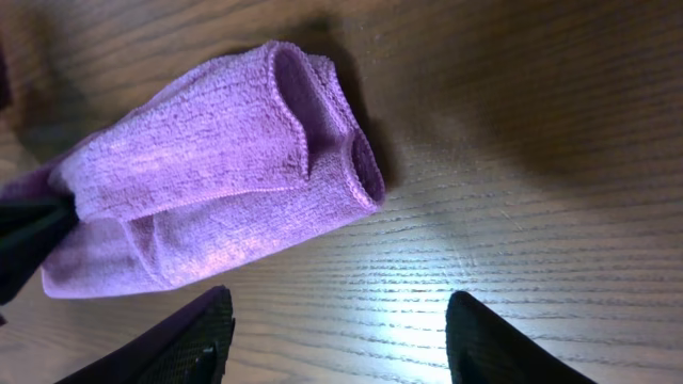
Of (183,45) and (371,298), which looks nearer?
(371,298)

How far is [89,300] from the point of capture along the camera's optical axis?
0.300 meters

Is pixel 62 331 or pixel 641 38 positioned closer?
pixel 641 38

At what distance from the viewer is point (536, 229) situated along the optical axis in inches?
5.44

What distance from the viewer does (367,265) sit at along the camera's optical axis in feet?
0.571

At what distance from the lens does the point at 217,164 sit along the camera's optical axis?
17.1 centimetres

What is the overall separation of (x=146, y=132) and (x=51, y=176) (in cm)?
13.4

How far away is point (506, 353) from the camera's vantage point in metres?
0.064

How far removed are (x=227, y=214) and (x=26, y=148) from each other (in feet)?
0.874

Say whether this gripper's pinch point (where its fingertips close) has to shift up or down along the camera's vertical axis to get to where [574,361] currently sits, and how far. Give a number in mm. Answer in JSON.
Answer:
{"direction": "down", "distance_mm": 34}

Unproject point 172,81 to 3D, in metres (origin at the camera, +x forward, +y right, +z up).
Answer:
(0.218, -0.105, 0.069)

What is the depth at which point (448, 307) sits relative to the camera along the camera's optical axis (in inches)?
3.77

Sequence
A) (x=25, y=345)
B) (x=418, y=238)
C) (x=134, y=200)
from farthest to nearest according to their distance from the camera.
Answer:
1. (x=25, y=345)
2. (x=134, y=200)
3. (x=418, y=238)

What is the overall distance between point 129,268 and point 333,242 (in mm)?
140

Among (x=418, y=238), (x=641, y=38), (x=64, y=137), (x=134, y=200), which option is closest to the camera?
(x=641, y=38)

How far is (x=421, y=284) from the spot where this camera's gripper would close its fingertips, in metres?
0.079

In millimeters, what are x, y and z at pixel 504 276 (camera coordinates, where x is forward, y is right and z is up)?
(146, 70, -37)

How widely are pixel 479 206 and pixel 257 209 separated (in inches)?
4.02

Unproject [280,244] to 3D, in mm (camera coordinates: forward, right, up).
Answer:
(173, -29, -27)

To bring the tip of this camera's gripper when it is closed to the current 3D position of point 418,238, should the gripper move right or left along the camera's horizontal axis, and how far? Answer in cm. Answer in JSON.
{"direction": "right", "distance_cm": 3.7}

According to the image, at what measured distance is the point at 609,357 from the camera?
133 millimetres

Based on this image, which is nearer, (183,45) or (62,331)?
(183,45)

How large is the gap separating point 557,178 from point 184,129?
0.546ft

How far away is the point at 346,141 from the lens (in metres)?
0.154

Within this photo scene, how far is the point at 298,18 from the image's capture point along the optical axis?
0.172 m

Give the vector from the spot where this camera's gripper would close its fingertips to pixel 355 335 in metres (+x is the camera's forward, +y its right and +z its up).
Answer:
(0.088, 0.010, -0.042)

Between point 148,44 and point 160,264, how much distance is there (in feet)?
0.462
